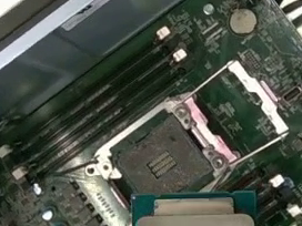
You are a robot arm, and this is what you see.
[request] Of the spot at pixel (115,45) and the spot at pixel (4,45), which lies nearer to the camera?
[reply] the spot at pixel (4,45)
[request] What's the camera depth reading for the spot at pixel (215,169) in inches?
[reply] approx. 13.0 in
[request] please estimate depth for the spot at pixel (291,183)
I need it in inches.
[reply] approx. 12.6 in
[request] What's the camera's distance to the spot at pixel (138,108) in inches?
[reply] approx. 13.2 in
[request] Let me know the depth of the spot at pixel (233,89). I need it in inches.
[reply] approx. 13.1 in
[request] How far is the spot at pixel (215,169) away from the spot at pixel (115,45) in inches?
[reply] approx. 4.7 in
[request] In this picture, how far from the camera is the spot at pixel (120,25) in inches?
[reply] approx. 11.7 in
